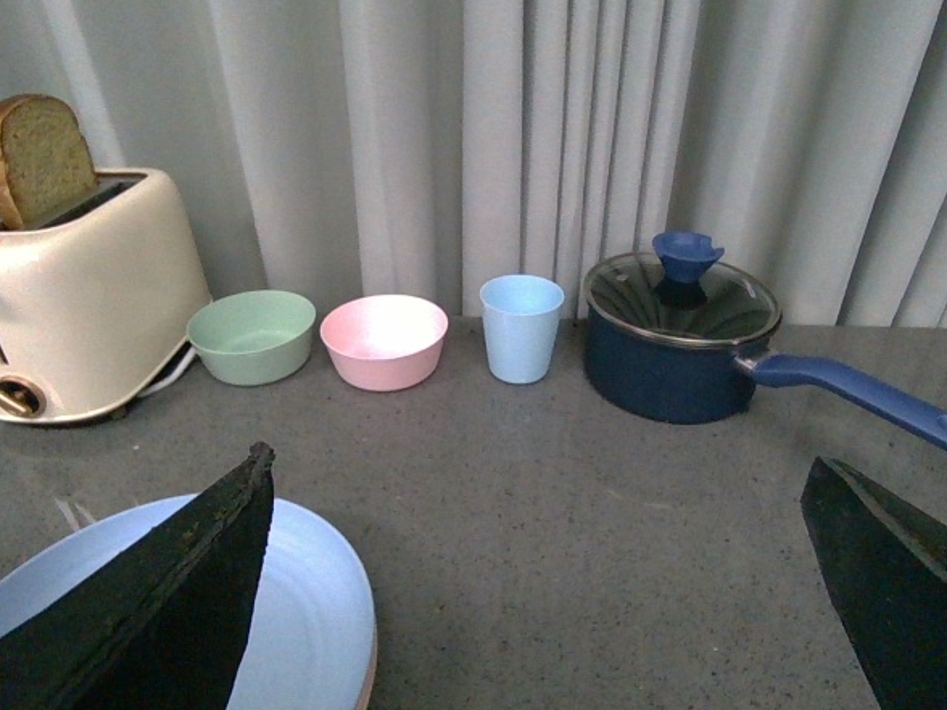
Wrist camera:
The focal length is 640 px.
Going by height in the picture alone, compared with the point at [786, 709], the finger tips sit higher.
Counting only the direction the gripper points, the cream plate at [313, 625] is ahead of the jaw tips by 15.1 cm.
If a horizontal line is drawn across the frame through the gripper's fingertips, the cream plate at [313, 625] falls below it.
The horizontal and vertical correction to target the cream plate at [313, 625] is 10.2 cm to the left and 25.3 cm down.
